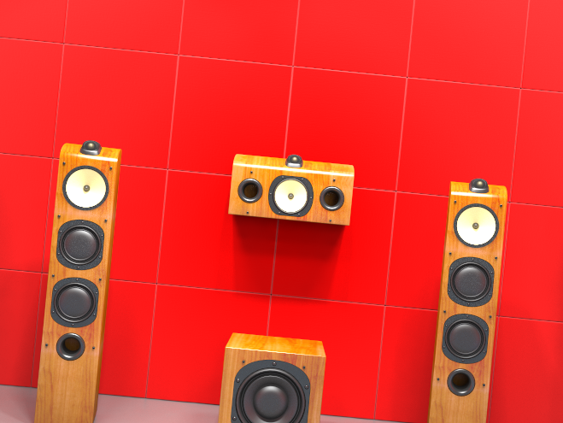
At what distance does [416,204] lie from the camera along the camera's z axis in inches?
130

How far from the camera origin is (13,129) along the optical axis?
332 centimetres

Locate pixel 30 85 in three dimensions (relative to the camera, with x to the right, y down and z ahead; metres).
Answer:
(-1.09, -0.55, 3.32)

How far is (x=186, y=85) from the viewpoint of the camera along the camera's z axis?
331cm

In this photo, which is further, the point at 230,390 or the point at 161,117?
the point at 161,117

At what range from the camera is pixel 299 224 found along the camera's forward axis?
10.8ft

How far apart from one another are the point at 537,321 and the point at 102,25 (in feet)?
7.51

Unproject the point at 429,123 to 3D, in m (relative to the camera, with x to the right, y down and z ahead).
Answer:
(0.64, -0.38, 3.29)

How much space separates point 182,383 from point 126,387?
0.24m

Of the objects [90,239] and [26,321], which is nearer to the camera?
[90,239]

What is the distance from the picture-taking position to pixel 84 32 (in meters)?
3.32

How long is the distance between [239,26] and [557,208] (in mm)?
1598

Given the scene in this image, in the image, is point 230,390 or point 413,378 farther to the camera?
point 413,378

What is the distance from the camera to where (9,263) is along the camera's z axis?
10.9 ft

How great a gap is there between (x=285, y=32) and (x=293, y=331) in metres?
1.30

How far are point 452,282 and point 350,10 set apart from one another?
1.30 metres

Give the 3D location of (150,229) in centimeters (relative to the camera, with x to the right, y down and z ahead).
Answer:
(-57, 8, 330)

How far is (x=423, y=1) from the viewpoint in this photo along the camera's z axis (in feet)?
10.8

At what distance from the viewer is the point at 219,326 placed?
3.29 m

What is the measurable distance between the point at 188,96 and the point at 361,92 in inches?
29.7

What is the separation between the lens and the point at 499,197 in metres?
2.75
